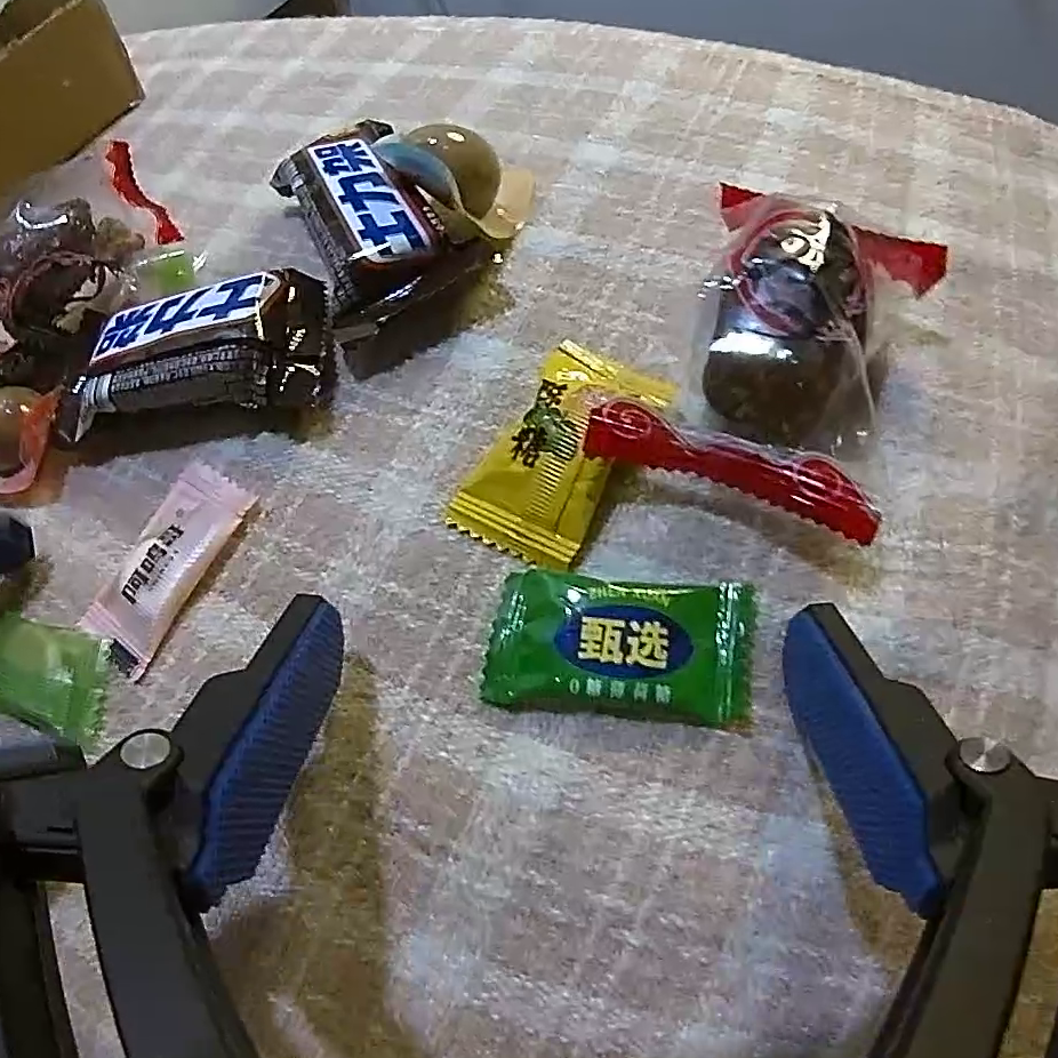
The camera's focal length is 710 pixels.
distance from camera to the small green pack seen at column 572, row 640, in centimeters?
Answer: about 11.8 cm
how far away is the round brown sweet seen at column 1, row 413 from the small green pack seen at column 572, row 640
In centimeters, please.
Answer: about 16.0 cm
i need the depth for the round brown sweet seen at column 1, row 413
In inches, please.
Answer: about 5.8 in
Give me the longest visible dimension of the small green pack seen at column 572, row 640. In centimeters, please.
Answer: about 4.5 cm
